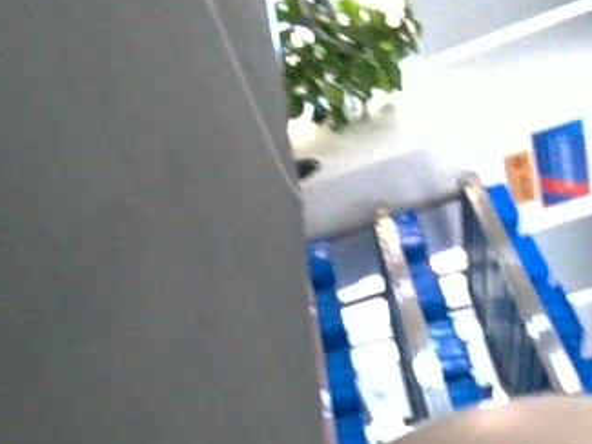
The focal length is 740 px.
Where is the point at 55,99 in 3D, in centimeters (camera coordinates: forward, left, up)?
(44.5, 14.8, 7.6)

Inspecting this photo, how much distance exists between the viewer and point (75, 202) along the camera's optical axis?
0.423m

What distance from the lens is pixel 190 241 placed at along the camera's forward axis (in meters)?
0.630

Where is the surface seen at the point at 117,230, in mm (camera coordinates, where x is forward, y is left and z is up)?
(474, 118, -5)

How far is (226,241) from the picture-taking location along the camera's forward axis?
0.759m

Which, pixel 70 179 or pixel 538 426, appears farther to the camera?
pixel 70 179

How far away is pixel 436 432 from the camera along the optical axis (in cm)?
9.6

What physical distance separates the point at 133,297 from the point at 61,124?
0.381 feet

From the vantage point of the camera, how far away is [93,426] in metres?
0.349

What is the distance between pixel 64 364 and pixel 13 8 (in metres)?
0.220

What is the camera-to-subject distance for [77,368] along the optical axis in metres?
0.353

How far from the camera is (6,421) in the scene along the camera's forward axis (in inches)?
10.78

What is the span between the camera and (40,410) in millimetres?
304

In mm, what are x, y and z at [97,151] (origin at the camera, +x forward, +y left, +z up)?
(484, 133, 47)

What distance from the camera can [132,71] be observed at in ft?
2.045

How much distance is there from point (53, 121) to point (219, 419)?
254 millimetres

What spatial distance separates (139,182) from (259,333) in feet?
0.903

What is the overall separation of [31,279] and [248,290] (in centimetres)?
45.3

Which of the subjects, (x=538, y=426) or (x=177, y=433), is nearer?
(x=538, y=426)

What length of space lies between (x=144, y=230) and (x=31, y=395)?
0.233 meters
